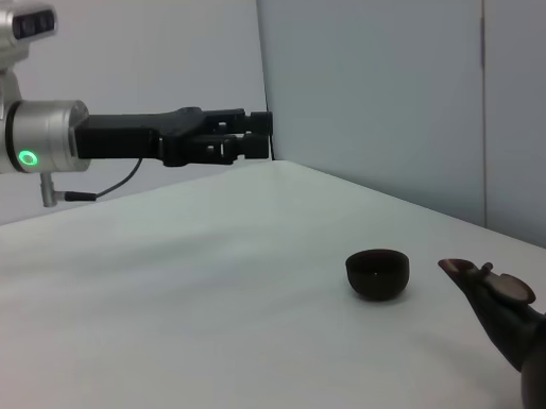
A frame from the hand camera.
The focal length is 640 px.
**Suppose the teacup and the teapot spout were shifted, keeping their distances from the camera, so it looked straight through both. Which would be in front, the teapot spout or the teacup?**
The teapot spout

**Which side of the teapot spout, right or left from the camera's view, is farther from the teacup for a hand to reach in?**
Right

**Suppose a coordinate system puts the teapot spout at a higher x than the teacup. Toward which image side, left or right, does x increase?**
Right

